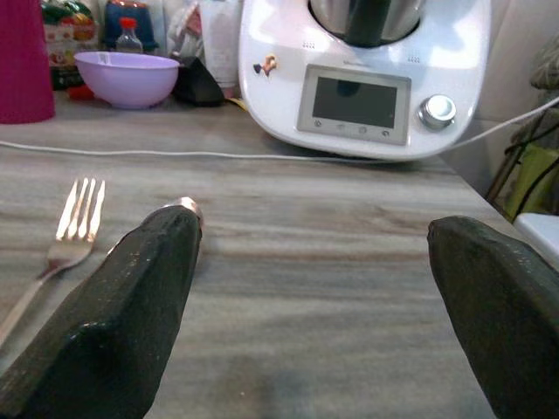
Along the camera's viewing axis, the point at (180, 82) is 583 mm out.
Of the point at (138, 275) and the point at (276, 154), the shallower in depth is the point at (138, 275).
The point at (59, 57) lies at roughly 555 mm from the camera.
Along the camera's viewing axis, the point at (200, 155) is 393 mm out.
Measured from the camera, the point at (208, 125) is 498 mm away.
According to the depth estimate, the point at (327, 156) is 436 mm from the camera.
